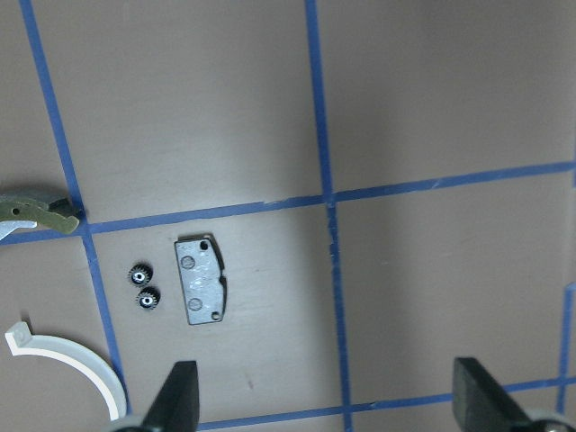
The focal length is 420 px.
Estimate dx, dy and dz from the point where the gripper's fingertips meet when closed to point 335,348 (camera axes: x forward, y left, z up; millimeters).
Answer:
(344, -40, -103)

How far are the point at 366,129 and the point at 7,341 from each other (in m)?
0.48

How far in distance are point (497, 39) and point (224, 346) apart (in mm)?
458

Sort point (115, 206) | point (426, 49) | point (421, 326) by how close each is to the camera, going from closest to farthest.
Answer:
1. point (426, 49)
2. point (115, 206)
3. point (421, 326)

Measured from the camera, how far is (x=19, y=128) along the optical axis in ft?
1.47

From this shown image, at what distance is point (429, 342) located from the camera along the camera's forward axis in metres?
0.50

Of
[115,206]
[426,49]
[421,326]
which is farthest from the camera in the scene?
[421,326]

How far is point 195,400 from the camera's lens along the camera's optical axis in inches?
5.61

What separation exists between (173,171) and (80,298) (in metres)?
0.19

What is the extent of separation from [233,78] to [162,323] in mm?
295

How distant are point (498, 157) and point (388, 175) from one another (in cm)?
12.2

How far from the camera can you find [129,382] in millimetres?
514

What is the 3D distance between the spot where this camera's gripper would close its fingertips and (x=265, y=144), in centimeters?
32.6

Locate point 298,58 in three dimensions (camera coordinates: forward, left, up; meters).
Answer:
(0.436, -0.007, 0.164)

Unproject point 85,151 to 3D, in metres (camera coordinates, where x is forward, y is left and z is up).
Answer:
(0.455, 0.227, 0.070)

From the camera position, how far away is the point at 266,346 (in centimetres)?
50.4

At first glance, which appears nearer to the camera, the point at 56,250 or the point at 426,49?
the point at 426,49

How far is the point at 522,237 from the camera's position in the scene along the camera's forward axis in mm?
477

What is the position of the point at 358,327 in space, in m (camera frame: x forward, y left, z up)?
(0.499, -0.080, -0.134)

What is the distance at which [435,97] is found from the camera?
0.44m

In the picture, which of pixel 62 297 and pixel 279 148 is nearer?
pixel 279 148

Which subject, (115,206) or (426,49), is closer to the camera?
(426,49)

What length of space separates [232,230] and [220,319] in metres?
0.11

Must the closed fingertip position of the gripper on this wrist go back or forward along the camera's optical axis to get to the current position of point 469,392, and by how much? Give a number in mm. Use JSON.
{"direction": "back", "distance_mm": 29}

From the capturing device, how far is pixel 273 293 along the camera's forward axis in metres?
0.49

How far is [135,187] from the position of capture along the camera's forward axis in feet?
1.52

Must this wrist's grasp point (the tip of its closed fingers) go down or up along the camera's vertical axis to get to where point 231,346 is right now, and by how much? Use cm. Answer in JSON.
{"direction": "down", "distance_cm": 10.0}
